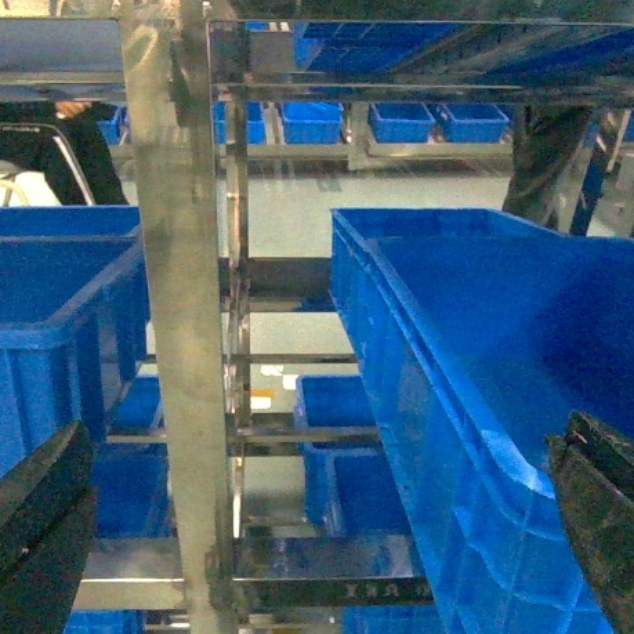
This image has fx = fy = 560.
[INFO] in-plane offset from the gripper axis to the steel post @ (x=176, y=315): 0.061 m left and 0.080 m down
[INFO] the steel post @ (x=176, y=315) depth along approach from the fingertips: 0.180 m
